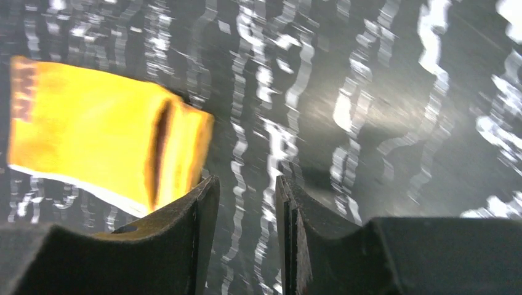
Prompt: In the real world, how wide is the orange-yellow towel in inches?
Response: 5.3 inches

